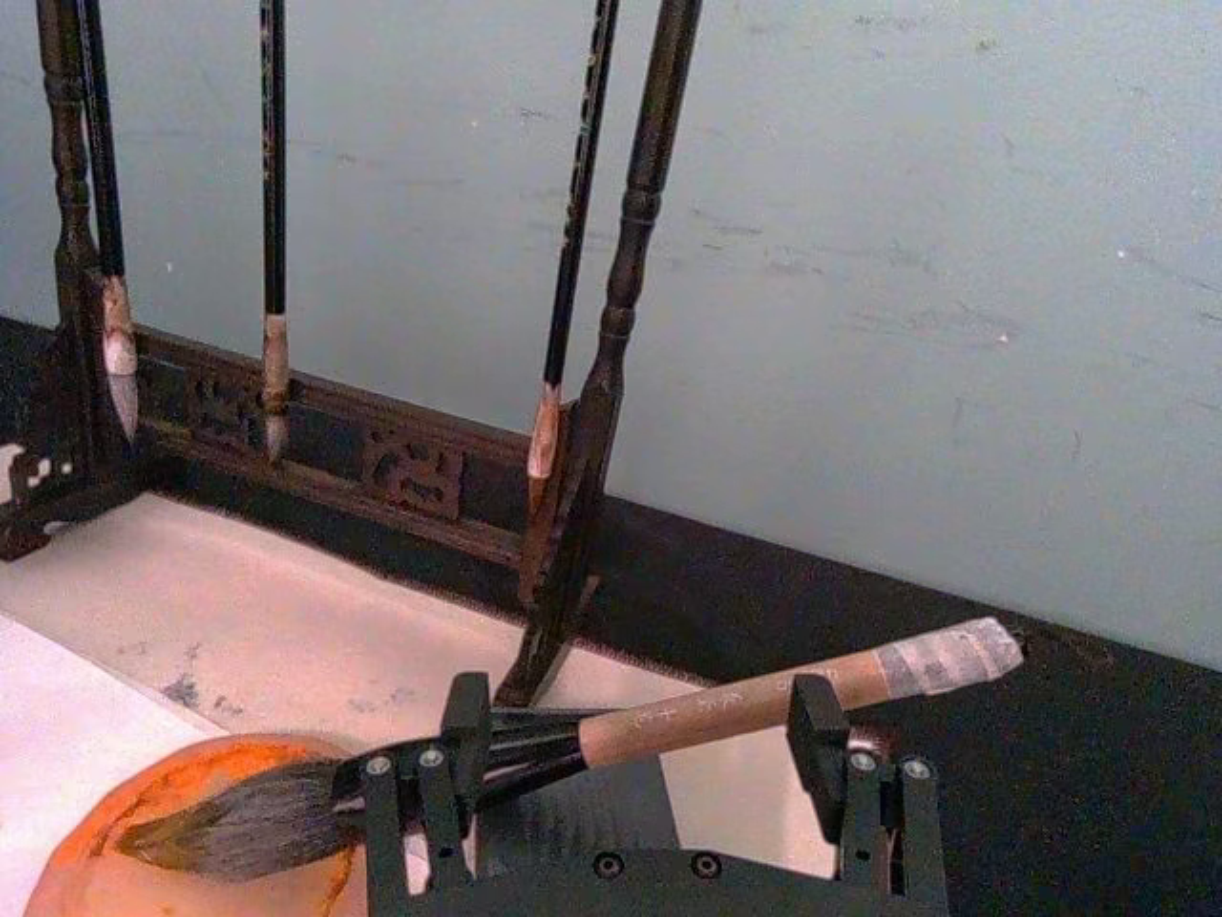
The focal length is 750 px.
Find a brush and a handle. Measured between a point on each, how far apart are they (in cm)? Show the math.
Brush: at (277, 820), depth ≈ 20.9 cm
Handle: at (965, 654), depth ≈ 18.5 cm
Gap in the image plane ≈ 18.8 cm
Depth gap = 20.9 - 18.5 = 2.4 cm
Total distance = √(gap in the image plane² + depth gap²) = √(18.8² + 2.4²) = 19.0 cm
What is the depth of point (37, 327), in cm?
59.2
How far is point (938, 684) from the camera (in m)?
0.186
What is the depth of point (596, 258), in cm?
44.5
